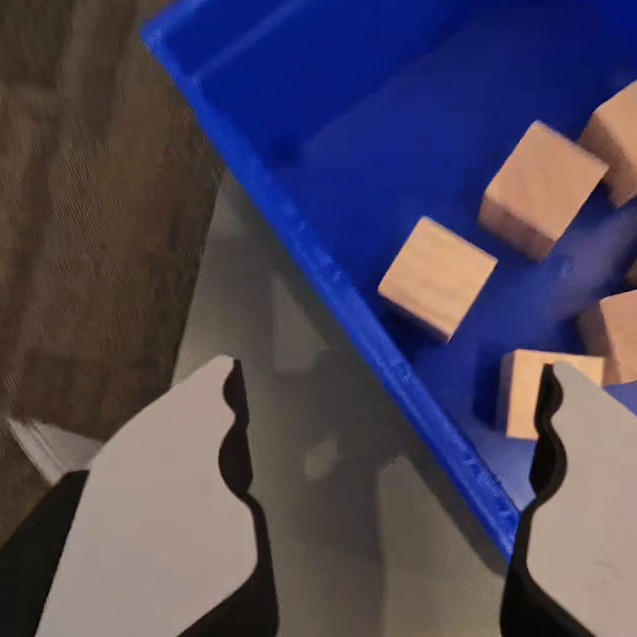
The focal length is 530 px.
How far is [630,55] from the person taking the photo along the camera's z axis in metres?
0.28

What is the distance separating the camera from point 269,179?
222 millimetres

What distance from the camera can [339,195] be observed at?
0.29 meters

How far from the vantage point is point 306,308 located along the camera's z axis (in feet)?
0.94

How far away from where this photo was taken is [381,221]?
0.29 metres

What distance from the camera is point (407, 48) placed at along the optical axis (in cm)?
28.5

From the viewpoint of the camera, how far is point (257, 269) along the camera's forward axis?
29.6cm
